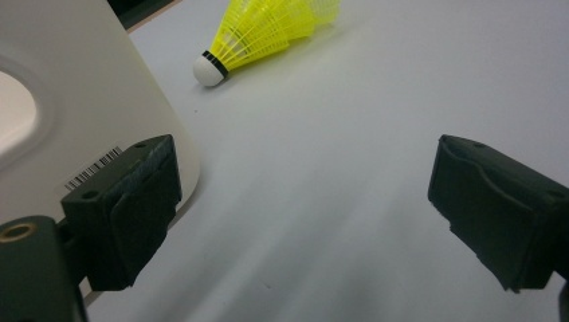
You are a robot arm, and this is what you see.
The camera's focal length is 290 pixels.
Along the camera's viewing axis, the bin wall located at (69, 101) is 0.12 m out.
The distance separating the bin wall located at (69, 101) and the shuttlecock located at (269, 30) is roughly 0.18 m.
From the camera's viewpoint, the farther of pixel (142, 112) and the shuttlecock located at (269, 30) is the shuttlecock located at (269, 30).
In this image, the depth of pixel (254, 243) is roughly 0.14 m.
Looking at pixel (383, 142) and pixel (450, 251), the camera sits closer to pixel (450, 251).
Measured point to point, pixel (254, 243) and pixel (142, 112) are 0.09 m apart.
Pixel (360, 120) has a depth from the camera of 0.19 m.
